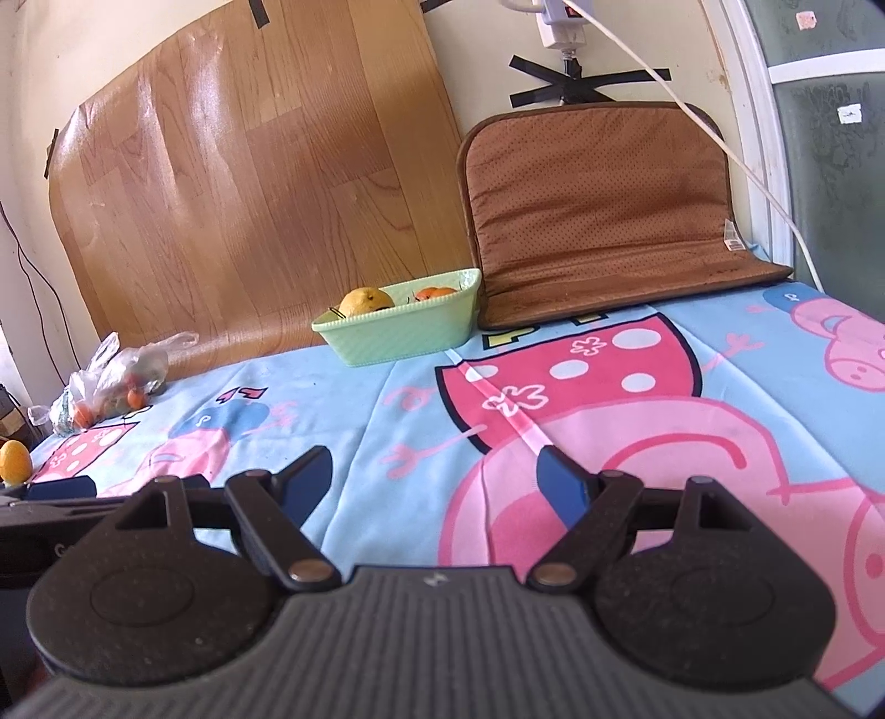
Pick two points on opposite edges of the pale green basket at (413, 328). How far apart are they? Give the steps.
Physical size ≈ 15.3 cm
Edge pixels: (323, 338), (476, 304)
Size in pixels = √((476 − 323)² + (338 − 304)²) = 157 px
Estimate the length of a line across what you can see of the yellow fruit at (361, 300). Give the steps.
Physical size ≈ 5.6 cm
Edge pixels: (339, 305), (388, 295)
Size in pixels = √((388 − 339)² + (305 − 295)²) = 50 px
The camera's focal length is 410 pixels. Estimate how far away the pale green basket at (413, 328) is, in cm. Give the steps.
Distance = focal length × physical size ÷ size in pixels = 410 × 15.3 ÷ 157 = 40.0 cm
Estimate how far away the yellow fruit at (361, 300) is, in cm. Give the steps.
Distance = focal length × physical size ÷ size in pixels = 410 × 5.6 ÷ 50 = 45.9 cm
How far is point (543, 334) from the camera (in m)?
0.361
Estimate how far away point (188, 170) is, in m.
0.488
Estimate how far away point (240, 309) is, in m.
0.584
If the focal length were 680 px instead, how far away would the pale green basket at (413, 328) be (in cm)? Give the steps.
Distance = focal length × physical size ÷ size in pixels = 680 × 15.3 ÷ 157 = 66.3 cm
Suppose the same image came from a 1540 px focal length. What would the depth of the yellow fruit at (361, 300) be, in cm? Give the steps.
Distance = focal length × physical size ÷ size in pixels = 1540 × 5.6 ÷ 50 = 172.5 cm
